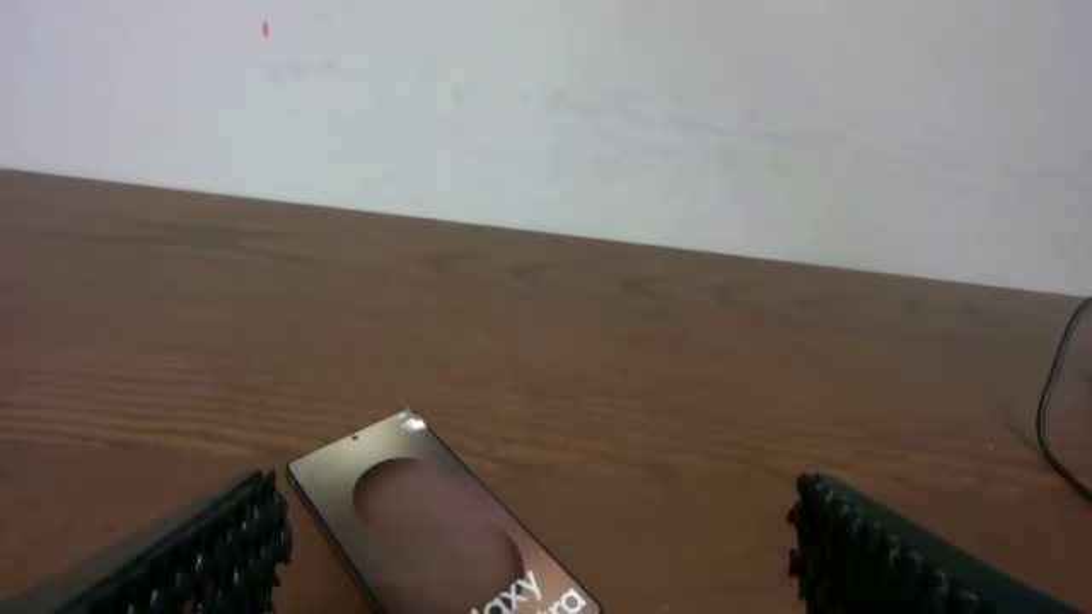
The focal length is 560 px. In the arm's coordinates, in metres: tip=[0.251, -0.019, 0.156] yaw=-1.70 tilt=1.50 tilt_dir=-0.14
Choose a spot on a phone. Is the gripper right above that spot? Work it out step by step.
Phone: pixel (441, 555)
Going straight down, the gripper lands: below the picture
Offset right in the picture ≈ -0.023 m
Offset up in the picture ≈ 0.103 m
Picture right, in the arm's axes = (cos(yaw), sin(yaw)) = (cos(-1.70), sin(-1.70)) = (-0.129, -0.992)
Picture up, in the arm's axes = (-sin(yaw), cos(yaw)) = (0.992, -0.129)
Move = offset right × picture right + offset up × picture up = -0.023 × (-0.129, -0.992) + 0.103 × (0.992, -0.129) = (0.105, 0.010) m
Target = tip + move = (0.251, -0.019) + (0.105, 0.010) = (0.356, -0.009) m
Length of the move = √(0.105² + 0.010²) = 0.105 m
Lined up (within 0.02 m)? 0.105 ≥ 0.02, so no
